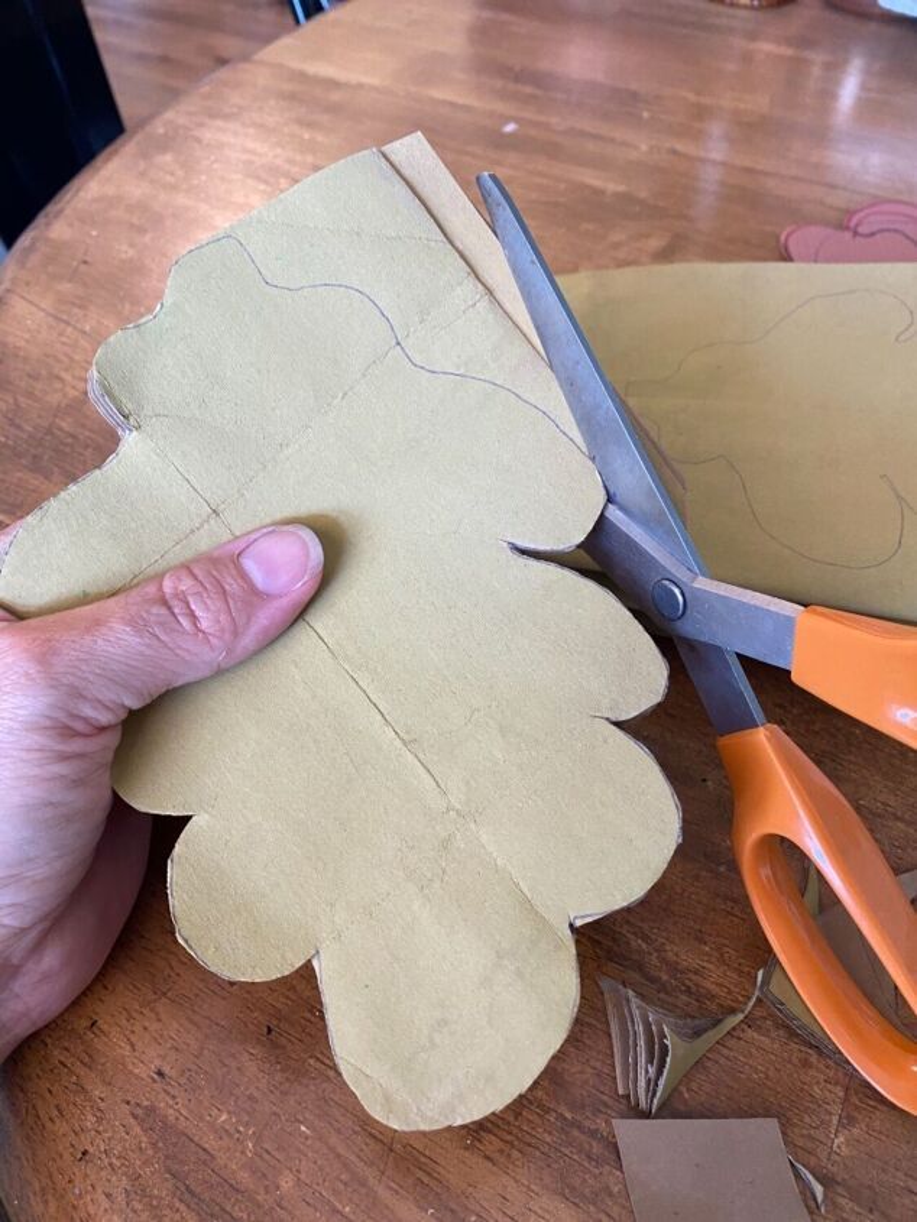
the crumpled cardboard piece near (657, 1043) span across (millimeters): 29
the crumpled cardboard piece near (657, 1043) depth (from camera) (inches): 11.1
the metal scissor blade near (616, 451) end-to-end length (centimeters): 13.4
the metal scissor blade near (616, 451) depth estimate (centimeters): 29.3
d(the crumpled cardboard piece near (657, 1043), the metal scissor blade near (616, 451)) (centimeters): 12.7
